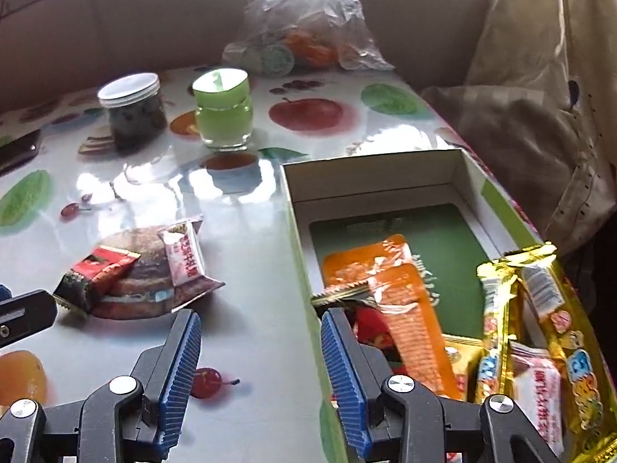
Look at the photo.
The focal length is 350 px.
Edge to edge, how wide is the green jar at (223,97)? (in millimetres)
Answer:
About 54 mm.
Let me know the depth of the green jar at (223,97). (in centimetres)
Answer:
Roughly 28.9 cm from the viewpoint.
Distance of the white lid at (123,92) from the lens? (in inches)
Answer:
12.6 in from the camera.
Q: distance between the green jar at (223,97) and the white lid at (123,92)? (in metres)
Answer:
That's roughly 0.116 m.
